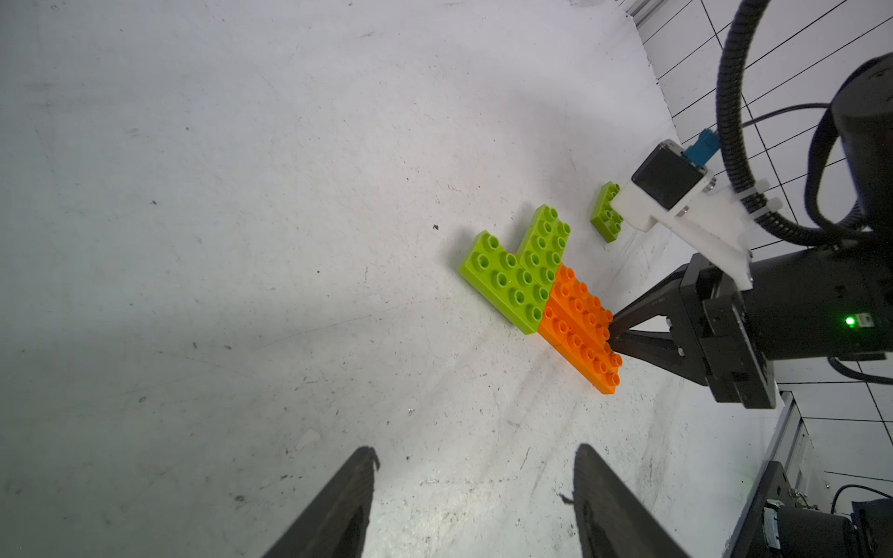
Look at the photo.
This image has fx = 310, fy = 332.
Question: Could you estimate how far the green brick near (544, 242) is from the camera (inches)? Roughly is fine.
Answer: 9 in

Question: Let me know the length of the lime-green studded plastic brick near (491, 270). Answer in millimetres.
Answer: 61 mm

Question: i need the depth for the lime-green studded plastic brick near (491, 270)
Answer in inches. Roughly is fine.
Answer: 8 in

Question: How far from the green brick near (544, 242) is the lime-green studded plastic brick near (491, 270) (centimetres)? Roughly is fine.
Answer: 5 cm

